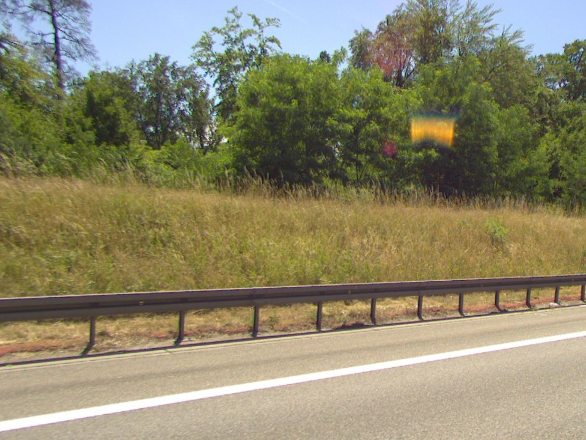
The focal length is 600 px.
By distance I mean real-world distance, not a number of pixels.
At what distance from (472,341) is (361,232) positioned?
24.3 ft

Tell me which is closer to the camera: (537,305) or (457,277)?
(537,305)

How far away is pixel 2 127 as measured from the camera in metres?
23.4

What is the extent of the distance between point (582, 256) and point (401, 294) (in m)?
11.6

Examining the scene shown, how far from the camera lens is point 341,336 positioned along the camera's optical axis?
10.1m

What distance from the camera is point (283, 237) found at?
1487 centimetres

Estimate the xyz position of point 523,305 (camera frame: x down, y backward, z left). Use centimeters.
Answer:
(207, -1437, -582)

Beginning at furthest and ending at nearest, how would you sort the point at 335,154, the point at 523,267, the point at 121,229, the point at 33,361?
the point at 335,154 → the point at 523,267 → the point at 121,229 → the point at 33,361

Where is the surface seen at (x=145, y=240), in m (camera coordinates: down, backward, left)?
(0.43, -13.30, 3.06)

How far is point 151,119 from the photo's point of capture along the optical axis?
74.8m

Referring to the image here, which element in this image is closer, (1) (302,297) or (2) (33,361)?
(2) (33,361)

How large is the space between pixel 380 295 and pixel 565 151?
3269 centimetres

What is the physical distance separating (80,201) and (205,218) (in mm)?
2603

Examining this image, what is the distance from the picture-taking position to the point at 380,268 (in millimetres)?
14335

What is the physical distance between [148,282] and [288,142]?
547 inches

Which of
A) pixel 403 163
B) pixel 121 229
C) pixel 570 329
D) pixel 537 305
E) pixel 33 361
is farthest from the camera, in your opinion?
pixel 403 163

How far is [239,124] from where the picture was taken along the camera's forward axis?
2511cm

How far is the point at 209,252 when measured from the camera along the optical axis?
43.1ft

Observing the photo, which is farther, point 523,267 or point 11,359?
point 523,267

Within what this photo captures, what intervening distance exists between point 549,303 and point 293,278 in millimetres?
7116

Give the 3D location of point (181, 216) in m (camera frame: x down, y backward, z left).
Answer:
(-0.08, -14.28, 2.50)

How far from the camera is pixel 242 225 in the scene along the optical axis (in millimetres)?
14401

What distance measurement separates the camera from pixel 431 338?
9.74 m
